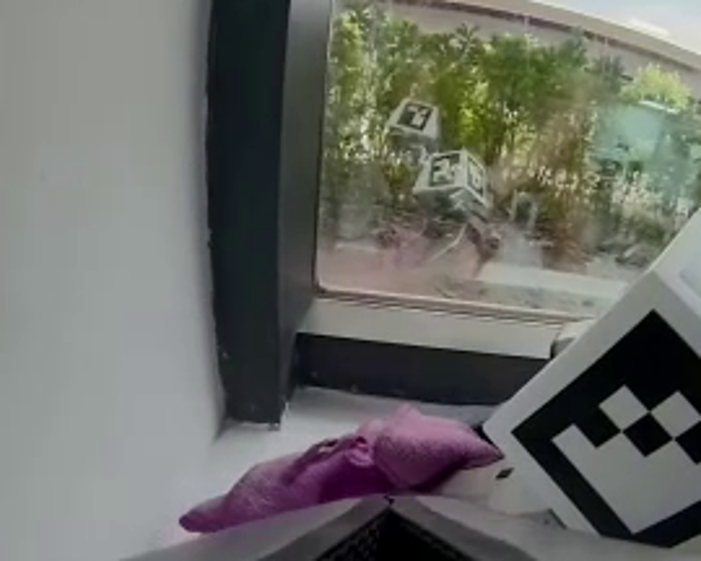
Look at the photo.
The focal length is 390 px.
How much distance separates the camera from the marker cube @ [665, 414] (centimeters)? Round it. Just the number.
Answer:
7
Check whether the distance from the camera to the point at [149, 198] is below 40 centimeters. True or false?
Answer:
true
Between the point at [45, 281] and the point at [133, 268], which is nearer the lens?
Answer:
point at [45, 281]
What depth does the camera see the point at [260, 237] at (centimeters)? Round it. Just the number.
Answer:
22
The point at [466, 450] is how far from the camera (centimeters)? Round it. Just the number.
Answer:
17
Which is more close to camera, the point at [45, 461] or the point at [416, 318]?
Answer:
point at [45, 461]
how far is the point at [416, 318] from the marker cube @ [665, 414] in real life
Measure in centimeters. Round it. Just the number.
Answer:
27
